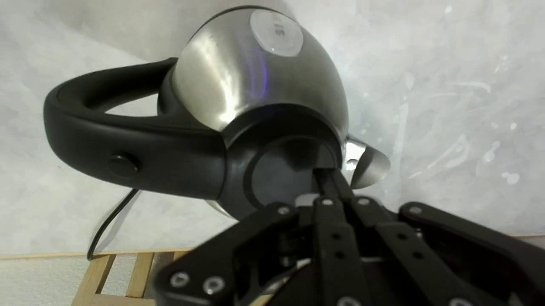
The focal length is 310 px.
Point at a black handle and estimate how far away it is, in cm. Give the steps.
Pixel: (158, 153)
Edges: (55, 153), (205, 126)
Apparent size = sqrt((205 - 55)^2 + (153 - 126)^2) = 152 px
Real size ≈ 8.7 cm
Distance from the camera = focal length * real size / apparent size = 310 * 8.7 / 152 = 17.7 cm
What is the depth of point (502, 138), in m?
0.465
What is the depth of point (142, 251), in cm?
49.0
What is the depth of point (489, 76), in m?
0.411
